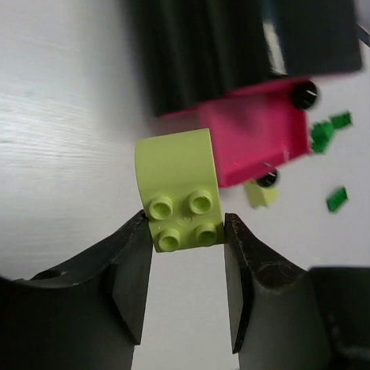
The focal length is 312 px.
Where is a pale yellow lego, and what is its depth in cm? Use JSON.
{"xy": [178, 180], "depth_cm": 12.9}
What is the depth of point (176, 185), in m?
0.130
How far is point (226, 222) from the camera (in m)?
0.132
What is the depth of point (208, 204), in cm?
13.4
